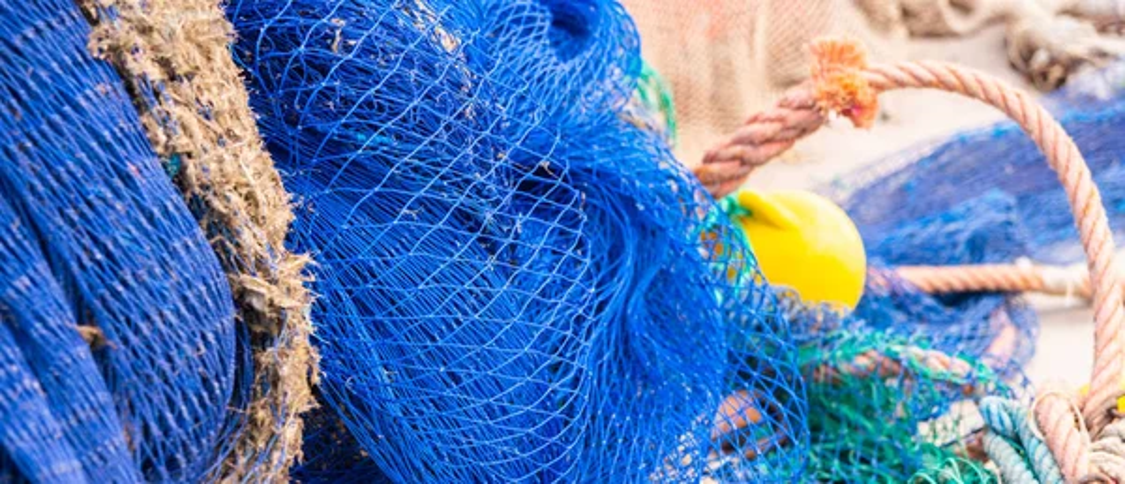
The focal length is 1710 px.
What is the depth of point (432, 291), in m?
1.139
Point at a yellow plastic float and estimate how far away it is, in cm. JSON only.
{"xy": [805, 244], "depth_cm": 150.2}
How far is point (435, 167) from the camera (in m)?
1.152
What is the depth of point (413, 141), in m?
1.150
